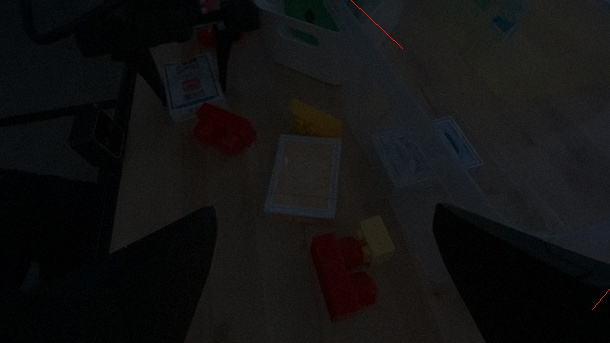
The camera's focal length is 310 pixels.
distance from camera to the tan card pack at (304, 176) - 12 inches
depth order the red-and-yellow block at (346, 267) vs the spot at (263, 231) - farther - the spot at (263, 231)
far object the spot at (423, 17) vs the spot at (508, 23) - the spot at (423, 17)
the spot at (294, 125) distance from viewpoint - 14 inches
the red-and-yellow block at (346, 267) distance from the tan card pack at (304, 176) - 4 inches
